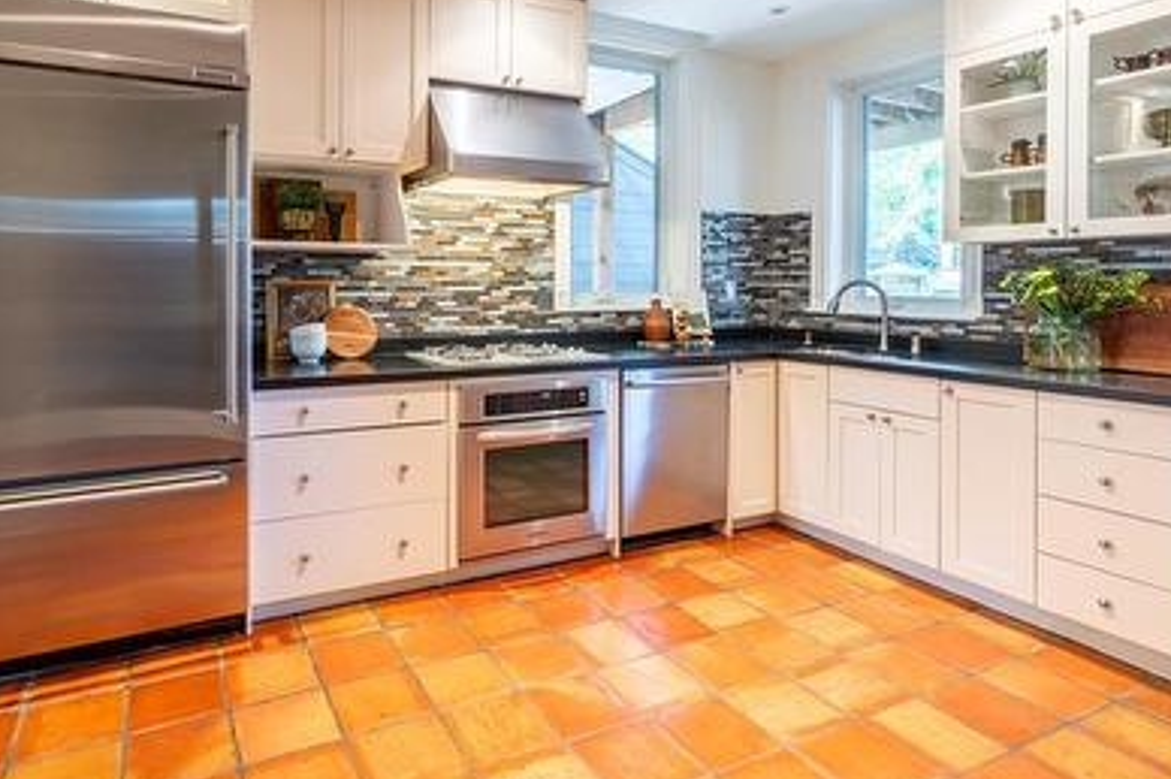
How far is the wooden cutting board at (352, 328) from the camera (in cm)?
307.9
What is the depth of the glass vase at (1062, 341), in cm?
275.6
